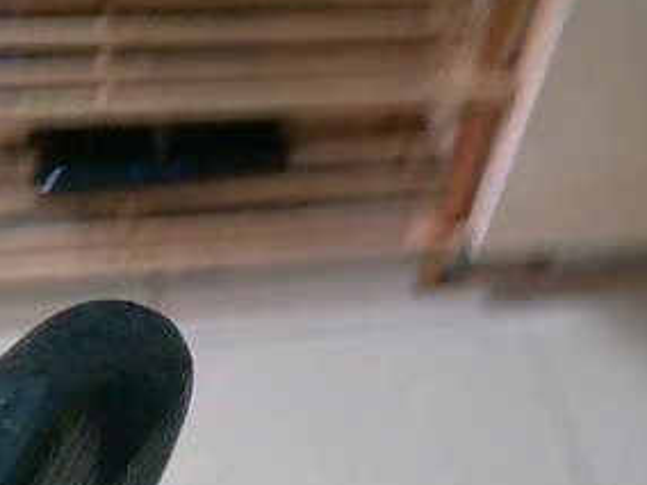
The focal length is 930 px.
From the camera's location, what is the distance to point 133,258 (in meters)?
0.905

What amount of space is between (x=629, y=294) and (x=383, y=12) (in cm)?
36.8

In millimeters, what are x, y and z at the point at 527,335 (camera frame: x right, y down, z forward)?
(195, 89, 869)

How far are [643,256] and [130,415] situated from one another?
35.54 inches

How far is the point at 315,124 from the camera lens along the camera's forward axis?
0.922 metres

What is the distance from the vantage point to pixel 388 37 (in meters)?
0.777

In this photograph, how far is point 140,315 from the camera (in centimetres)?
9.4

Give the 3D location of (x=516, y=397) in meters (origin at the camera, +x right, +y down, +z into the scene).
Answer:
(0.177, 0.142, 0.833)

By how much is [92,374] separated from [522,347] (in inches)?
32.04

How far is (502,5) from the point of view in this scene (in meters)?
0.690

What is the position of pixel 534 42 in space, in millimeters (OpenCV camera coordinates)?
(159, -150, 686)

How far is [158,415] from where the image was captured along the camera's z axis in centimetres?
9.3

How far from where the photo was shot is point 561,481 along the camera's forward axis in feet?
2.606

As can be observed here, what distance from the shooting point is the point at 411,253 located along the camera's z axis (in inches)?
36.34

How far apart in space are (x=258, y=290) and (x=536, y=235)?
27.1 cm

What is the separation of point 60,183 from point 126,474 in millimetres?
828

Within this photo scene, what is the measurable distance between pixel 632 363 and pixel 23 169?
61.0 centimetres

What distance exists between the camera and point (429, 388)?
0.838 metres
